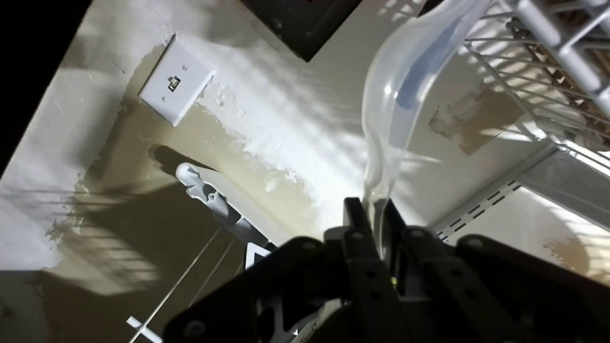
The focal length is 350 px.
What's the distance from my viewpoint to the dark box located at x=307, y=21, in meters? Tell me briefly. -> 0.449 meters, roughly.
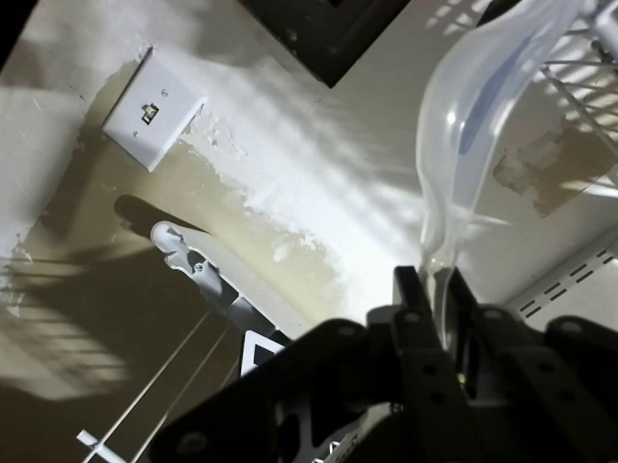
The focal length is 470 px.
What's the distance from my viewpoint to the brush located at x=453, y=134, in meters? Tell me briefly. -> 0.148 meters, roughly.
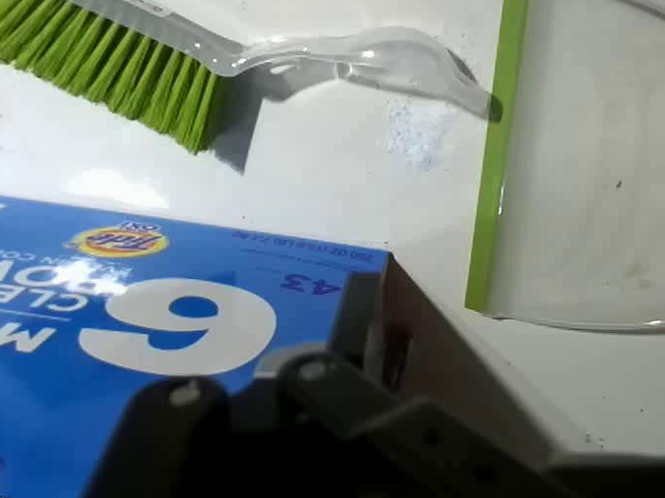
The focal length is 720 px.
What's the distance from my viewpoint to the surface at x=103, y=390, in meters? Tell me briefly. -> 0.302 meters, roughly.
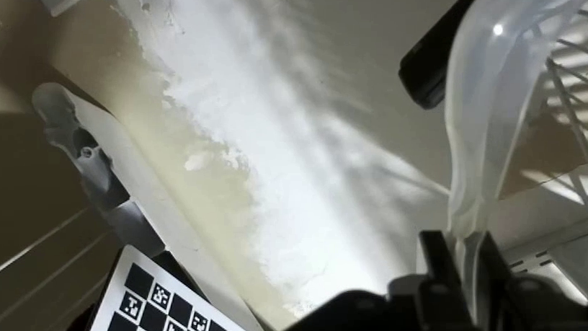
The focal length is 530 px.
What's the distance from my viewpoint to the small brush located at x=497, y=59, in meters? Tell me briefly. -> 0.145 meters, roughly.
